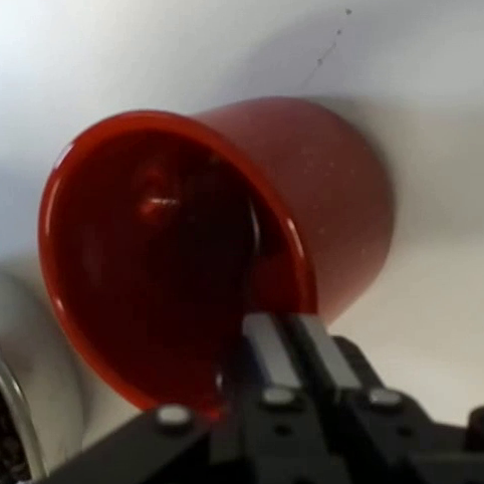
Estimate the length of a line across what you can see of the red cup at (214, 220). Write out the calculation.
Physical size ≈ 11.1 cm
Edges: (67, 335), (342, 121)
Size in the image = √((342 - 67)² + (335 - 121)²) = 348 px
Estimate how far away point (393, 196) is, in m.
0.243
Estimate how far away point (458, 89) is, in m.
0.220
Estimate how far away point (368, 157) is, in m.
0.236
